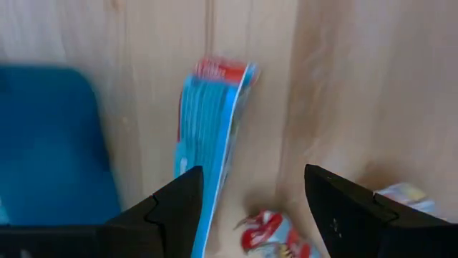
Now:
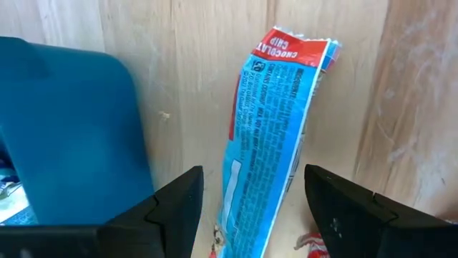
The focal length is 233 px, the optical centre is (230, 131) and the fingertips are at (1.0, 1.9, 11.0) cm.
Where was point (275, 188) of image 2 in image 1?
[213, 178]
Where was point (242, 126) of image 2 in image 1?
[186, 130]
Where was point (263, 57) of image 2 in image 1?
[199, 77]
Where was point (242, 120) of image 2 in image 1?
[185, 125]
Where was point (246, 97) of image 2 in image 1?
[187, 107]
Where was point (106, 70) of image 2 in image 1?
[69, 83]
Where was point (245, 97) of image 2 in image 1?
[187, 107]
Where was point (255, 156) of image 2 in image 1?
[198, 153]
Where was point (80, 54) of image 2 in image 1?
[44, 72]
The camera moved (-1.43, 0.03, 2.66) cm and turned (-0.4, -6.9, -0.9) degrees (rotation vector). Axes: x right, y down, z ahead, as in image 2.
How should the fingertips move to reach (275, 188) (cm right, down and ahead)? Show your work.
Same point in image 1: (213, 178)
Lens distortion: small
Without the rotation = (213, 178) rotated by (0.4, 6.9, 0.9) degrees = (240, 176)
Parallax in x = 240 - 275 = -35 px
Pixels from centre = 240 - 230 = 10 px
Depth = (focal length * move right - pixels from centre * move ahead) / parallax = (233 * (-1.43) - 10 * 2.66) / (-35) = (-333.19 - 26.6) / (-35) = -359.79 / (-35) = 10.3 cm
Right of the camera = (x - centre x) * depth / focal length = (275 - 230) * 10.3 / 233 = 2.0 cm
Down from the camera = (y - centre y) * depth / focal length = (188 - 131) * 10.3 / 233 = 2.5 cm
From the fingertips = (right, down, depth) - fingertips = (2.0, 2.5, 10.3) - (1.0, 1.9, 11.0) = (1.0, 0.6, -0.7) cm
Between the fingers? yes
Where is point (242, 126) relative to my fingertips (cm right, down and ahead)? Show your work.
Same point in image 1: (186, 130)
Lens distortion: small
Without the rotation = (186, 130) rotated by (0.4, 6.9, 0.9) degrees = (215, 128)
Parallax in x = 215 - 242 = -27 px
Pixels from centre = 215 - 230 = -15 px
Depth = (focal length * move right - pixels from centre * move ahead) / parallax = (233 * (-1.43) - (-15) * 2.66) / (-27) = (-333.19 - (-39.9)) / (-27) = -293.29 / (-27) = 10.9 cm
Right of the camera = (x - centre x) * depth / focal length = (242 - 230) * 10.9 / 233 = 0.6 cm
Down from the camera = (y - centre y) * depth / focal length = (126 - 131) * 10.9 / 233 = -0.2 cm
From the fingertips = (right, down, depth) - fingertips = (0.6, -0.2, 10.9) - (1.0, 1.9, 11.0) = (-0.4, -2.1, -0.1) cm
Between the fingers? no
